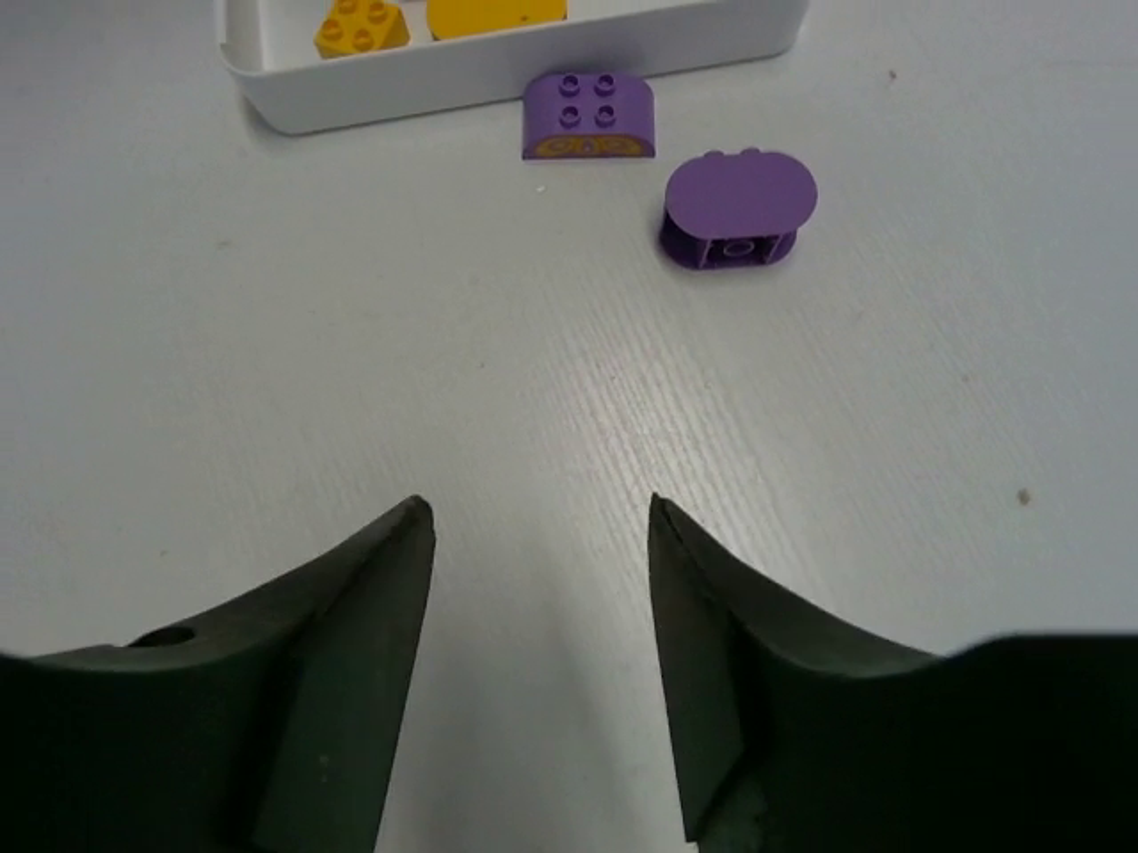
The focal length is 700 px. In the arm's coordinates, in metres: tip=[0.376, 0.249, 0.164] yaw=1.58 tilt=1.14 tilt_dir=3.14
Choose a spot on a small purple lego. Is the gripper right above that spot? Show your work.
Small purple lego: pixel (737, 208)
Going straight down, the gripper lands at: (550, 564)
Error right in the image ≈ 0.077 m
Error up in the image ≈ 0.143 m
Image right, in the arm's axes = (cos(yaw), sin(yaw)) = (cos(1.58), sin(1.58)) = (-0.009, 1.000)
Image up, in the arm's axes = (-sin(yaw), cos(yaw)) = (-1.000, -0.009)
Move = error right * image right + error up * image up = 0.077 * (-0.009, 1.000) + 0.143 * (-1.000, -0.009) = (-0.144, 0.076) m
New position = tip + move = (0.376, 0.249) + (-0.144, 0.076) = (0.232, 0.325) m
Distance to move = sqrt((-0.144)^2 + 0.076^2) = 0.163 m
Lined up (within 0.02 m)? 0.163 >= 0.02, so no
